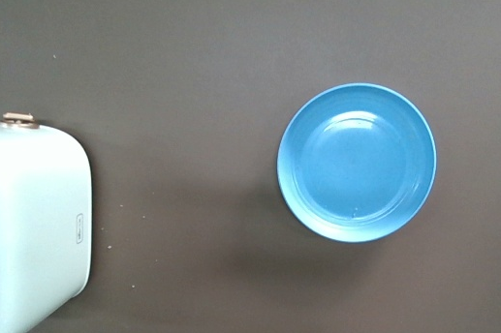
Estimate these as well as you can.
> Which way across the photo must the white toaster at (32,168) be dragged so that it reaches the blue plate at (358,155)? Answer right or left.
right
> Is the blue plate at (358,155) less than 30 centimetres in width?
Yes.
